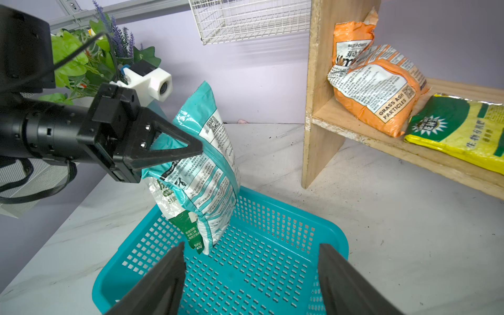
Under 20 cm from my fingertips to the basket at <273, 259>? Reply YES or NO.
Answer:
NO
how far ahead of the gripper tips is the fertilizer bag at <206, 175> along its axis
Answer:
The approach depth from the fingertips to the fertilizer bag at <206, 175> is about 13.0 cm.
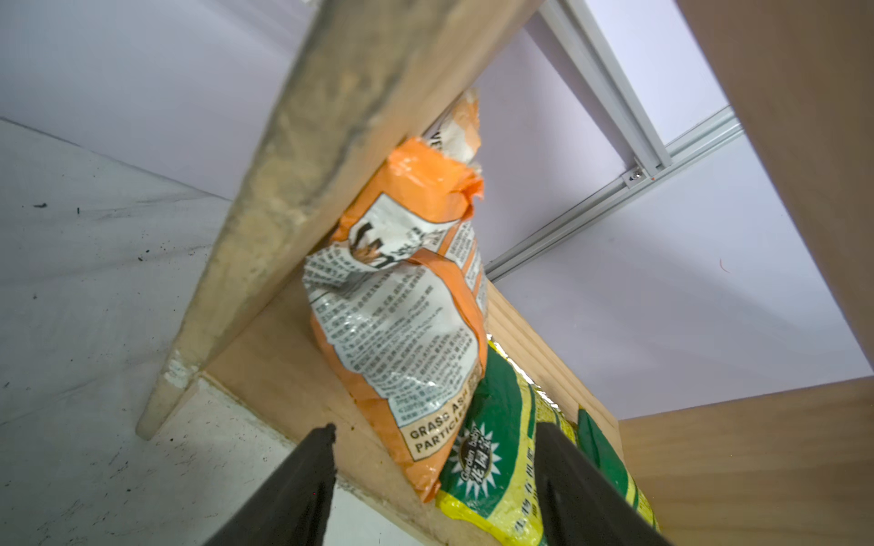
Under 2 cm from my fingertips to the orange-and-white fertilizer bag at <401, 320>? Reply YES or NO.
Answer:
NO
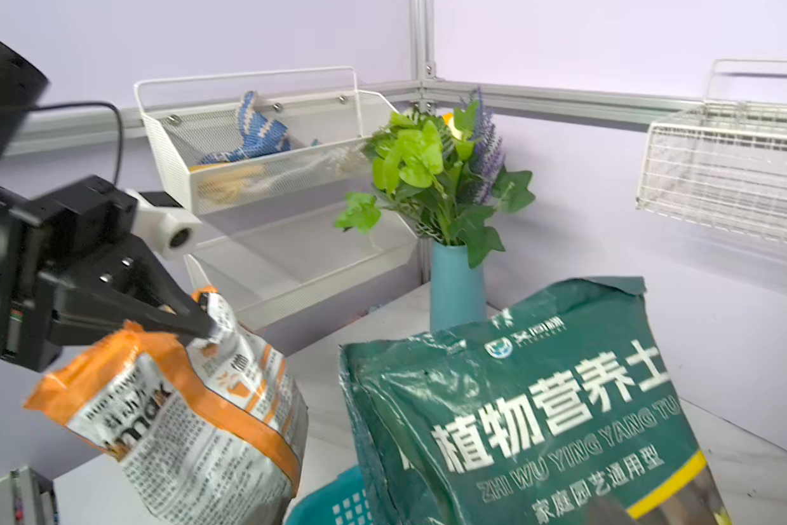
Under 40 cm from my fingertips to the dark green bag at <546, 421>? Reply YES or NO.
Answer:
YES
